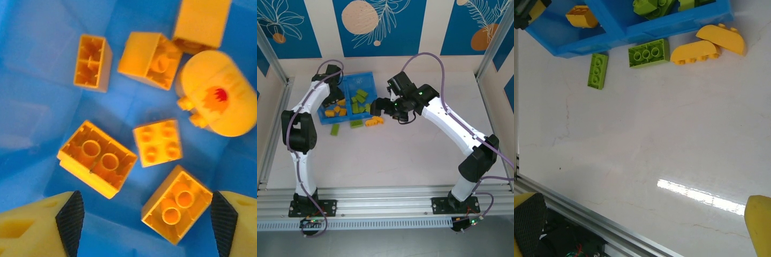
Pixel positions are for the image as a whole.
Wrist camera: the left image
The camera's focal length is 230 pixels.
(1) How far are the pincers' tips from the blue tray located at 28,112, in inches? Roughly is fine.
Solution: 3
